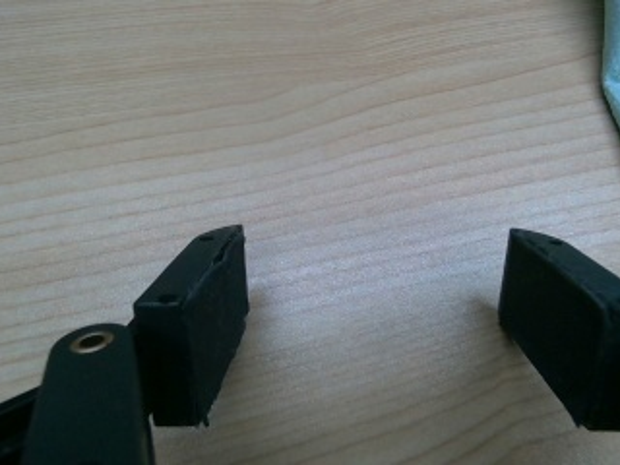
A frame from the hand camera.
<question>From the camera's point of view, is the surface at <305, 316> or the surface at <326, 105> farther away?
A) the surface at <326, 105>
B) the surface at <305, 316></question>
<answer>A</answer>
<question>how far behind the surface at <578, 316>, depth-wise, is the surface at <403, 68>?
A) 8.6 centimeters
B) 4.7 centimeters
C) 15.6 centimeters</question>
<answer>A</answer>
